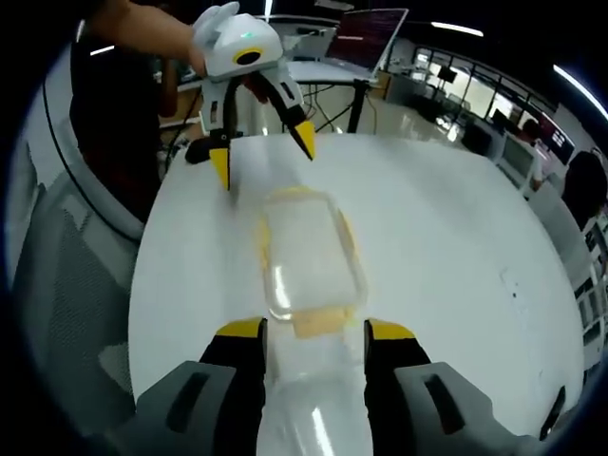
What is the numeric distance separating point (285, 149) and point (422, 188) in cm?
28.7

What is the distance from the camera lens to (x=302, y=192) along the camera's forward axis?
11.84 inches

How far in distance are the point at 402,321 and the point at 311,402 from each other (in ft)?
0.42

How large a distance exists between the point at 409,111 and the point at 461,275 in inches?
181.06

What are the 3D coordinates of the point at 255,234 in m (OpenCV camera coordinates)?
(-0.073, 0.004, 0.248)

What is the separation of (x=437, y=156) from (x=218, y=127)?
56.6 centimetres

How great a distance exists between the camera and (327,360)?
0.535ft

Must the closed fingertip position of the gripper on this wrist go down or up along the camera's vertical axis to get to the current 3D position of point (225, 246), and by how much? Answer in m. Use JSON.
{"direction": "up", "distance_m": 0.037}

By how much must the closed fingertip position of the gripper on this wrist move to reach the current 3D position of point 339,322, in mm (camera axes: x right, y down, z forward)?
(16, 37, 60)

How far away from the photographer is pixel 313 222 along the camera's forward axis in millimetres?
267

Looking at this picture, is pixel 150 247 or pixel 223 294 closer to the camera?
pixel 223 294

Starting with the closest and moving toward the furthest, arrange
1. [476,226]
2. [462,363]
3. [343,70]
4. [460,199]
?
[462,363]
[476,226]
[460,199]
[343,70]

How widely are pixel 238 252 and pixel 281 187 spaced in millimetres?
128

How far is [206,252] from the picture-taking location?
0.733 ft

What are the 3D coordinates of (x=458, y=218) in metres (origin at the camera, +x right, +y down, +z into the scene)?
(0.277, -0.024, 0.311)

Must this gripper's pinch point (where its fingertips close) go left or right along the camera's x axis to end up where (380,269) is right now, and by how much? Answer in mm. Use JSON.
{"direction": "right", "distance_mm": 71}

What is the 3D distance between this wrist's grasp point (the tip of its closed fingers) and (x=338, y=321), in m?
0.07

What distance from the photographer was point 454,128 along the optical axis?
120.03 inches

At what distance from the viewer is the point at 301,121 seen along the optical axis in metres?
0.20

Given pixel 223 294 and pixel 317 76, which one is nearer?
pixel 223 294

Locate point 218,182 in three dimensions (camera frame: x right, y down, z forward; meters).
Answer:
(-0.159, -0.081, 0.305)

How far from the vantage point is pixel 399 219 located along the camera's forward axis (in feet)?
0.95

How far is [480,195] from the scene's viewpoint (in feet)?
1.28

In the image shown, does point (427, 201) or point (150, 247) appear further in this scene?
point (427, 201)

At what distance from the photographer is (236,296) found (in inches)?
7.68

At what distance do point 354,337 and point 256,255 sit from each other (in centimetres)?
14.3

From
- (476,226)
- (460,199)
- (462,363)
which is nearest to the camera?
(462,363)
